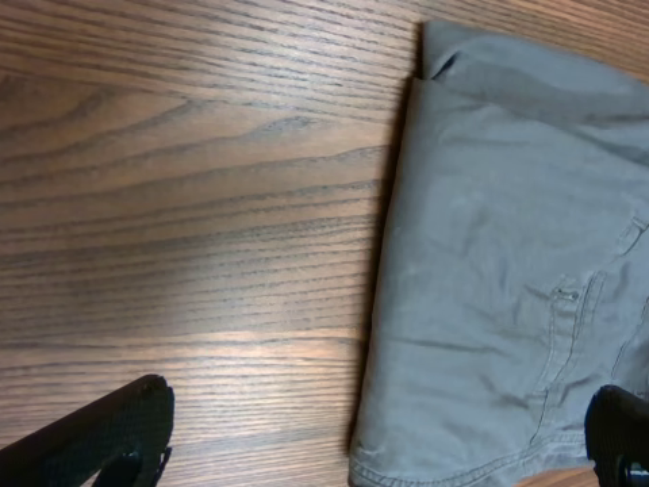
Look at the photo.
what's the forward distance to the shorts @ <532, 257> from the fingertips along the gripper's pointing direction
Around 17.6 cm

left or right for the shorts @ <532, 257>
Right

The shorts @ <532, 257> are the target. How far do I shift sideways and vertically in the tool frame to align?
9.5 cm to the right / 5.8 cm down

